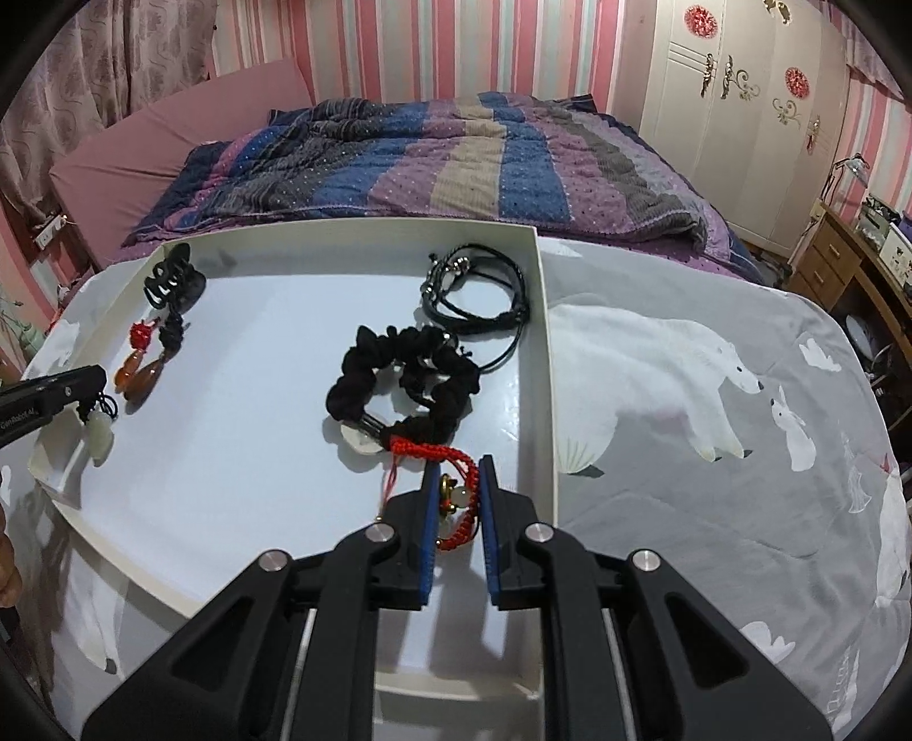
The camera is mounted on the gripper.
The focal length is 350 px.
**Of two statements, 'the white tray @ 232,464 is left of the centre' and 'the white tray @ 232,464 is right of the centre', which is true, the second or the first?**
the first

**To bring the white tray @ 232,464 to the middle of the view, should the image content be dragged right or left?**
right

